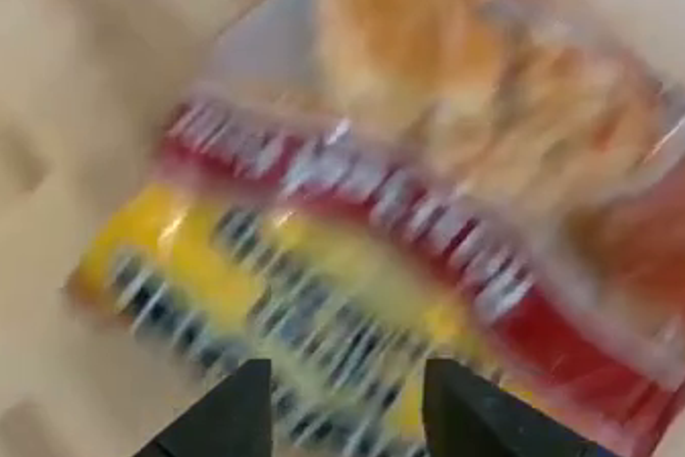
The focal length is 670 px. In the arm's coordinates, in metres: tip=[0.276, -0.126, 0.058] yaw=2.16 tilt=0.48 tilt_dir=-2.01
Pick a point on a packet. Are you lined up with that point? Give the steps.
Packet: pixel (447, 190)
Where the gripper would land: (384, 386)
Error right in the image ≈ 0.013 m
Error up in the image ≈ 0.037 m
Image right, in the arm's axes = (cos(yaw), sin(yaw)) = (cos(2.16), sin(2.16)) = (-0.556, 0.831)
Image up, in the arm's axes = (-sin(yaw), cos(yaw)) = (-0.831, -0.556)
Move = error right · image right + error up · image up = 0.013 · (-0.556, 0.831) + 0.037 · (-0.831, -0.556) = (-0.038, -0.010) m
Target = tip + move = (0.276, -0.126) + (-0.038, -0.010) = (0.238, -0.136) m
Distance to move = √((-0.038)² + (-0.010)²) = 0.039 m
Lined up (within 0.02 m)? 0.039 ≥ 0.02, so no
